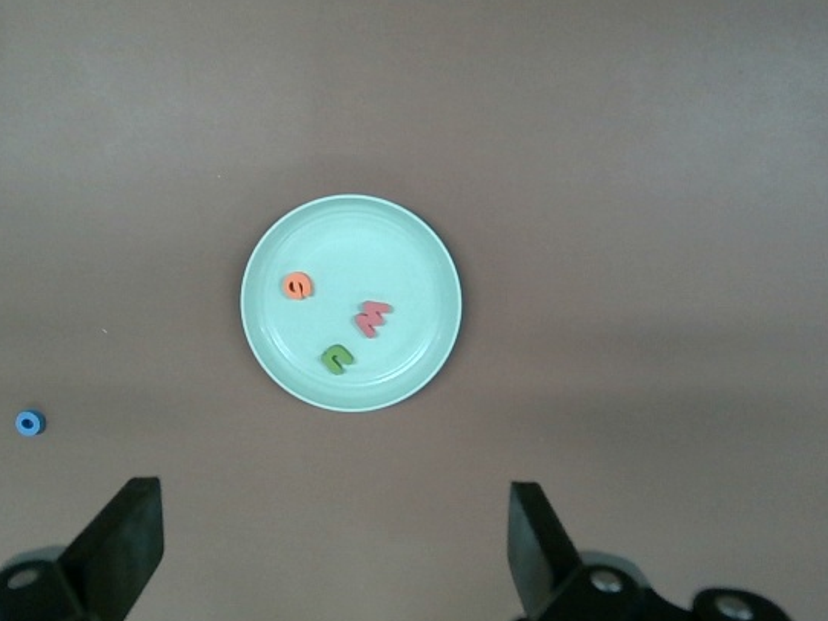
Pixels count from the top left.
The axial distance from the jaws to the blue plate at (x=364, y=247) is 39 cm.
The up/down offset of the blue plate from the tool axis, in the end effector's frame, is 4 cm up.
